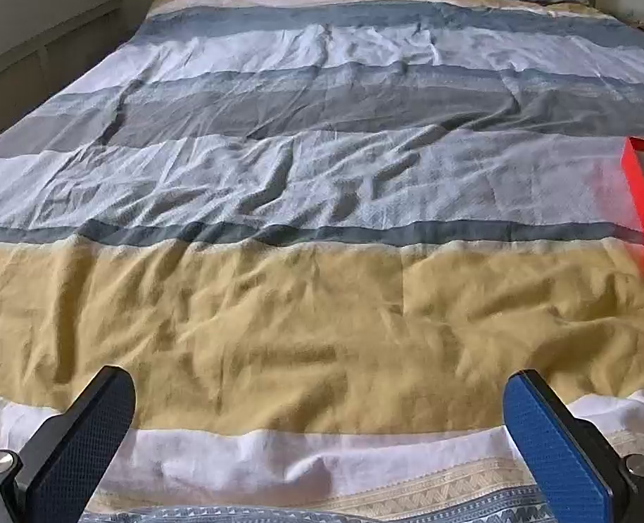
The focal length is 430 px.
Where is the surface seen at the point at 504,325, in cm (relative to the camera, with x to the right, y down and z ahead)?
(12.6, 4.5, 27.8)

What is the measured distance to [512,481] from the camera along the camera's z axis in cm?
18.7

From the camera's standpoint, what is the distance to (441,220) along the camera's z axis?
0.374 meters

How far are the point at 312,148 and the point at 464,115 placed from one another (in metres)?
0.209

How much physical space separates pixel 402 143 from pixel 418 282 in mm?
212

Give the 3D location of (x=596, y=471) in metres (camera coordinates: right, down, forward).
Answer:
(0.051, 0.040, 0.063)

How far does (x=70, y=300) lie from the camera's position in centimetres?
33.6

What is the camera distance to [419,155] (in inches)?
18.00

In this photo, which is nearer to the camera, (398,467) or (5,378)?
(398,467)

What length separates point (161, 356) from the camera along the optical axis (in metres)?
0.294

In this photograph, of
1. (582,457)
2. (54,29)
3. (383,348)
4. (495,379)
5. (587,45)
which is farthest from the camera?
(54,29)

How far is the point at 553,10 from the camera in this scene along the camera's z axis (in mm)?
1103

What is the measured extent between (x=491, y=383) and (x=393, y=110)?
0.411 m

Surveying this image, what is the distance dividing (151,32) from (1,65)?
0.626 m

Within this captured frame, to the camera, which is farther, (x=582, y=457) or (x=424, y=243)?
(x=424, y=243)

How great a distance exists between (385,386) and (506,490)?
9.7 cm

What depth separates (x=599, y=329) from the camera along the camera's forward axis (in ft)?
0.867

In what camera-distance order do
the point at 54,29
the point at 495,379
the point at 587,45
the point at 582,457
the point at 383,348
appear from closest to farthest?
the point at 582,457 → the point at 495,379 → the point at 383,348 → the point at 587,45 → the point at 54,29

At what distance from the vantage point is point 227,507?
0.204 m

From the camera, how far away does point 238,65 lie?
74.9 cm

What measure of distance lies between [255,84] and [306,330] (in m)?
0.502

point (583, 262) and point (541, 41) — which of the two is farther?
point (541, 41)

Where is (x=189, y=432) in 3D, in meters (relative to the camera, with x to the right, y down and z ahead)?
(-0.083, 0.108, 0.250)
